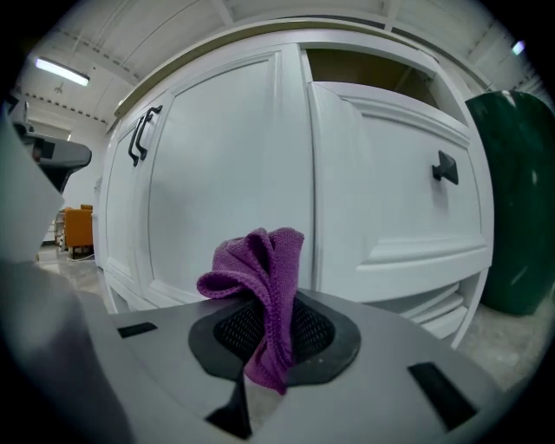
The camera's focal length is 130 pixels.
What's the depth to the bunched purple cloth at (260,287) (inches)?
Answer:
3.0 inches
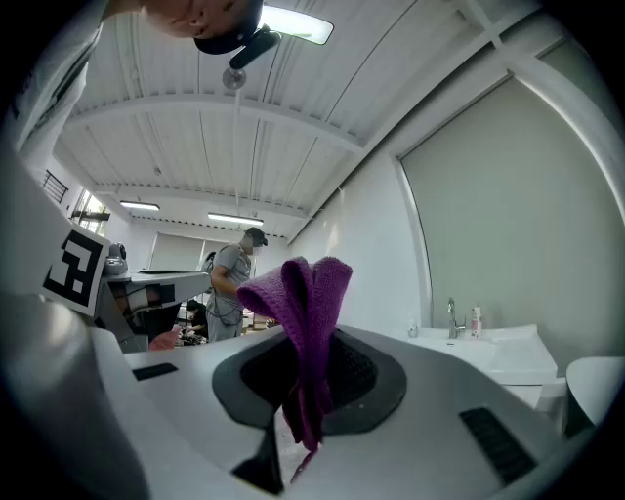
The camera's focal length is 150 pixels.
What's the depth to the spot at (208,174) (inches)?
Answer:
82.7 inches
